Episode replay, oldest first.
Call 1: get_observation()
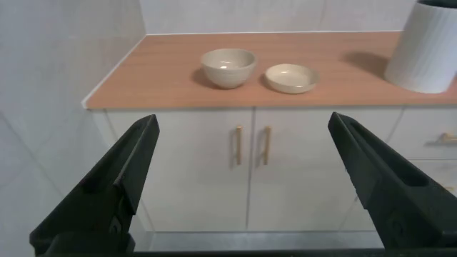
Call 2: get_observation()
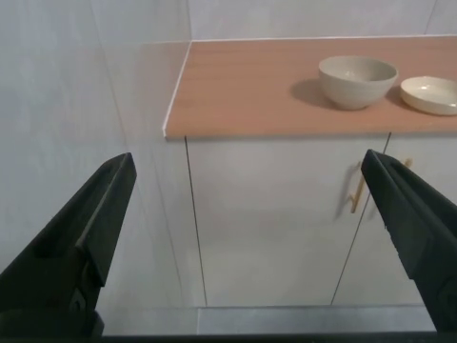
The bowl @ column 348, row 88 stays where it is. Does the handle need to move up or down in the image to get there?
Up.

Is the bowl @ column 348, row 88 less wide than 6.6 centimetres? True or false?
False.

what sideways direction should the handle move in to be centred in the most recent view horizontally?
Left.

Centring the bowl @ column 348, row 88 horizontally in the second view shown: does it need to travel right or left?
Left.

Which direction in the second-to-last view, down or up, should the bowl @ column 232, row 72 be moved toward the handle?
Down.

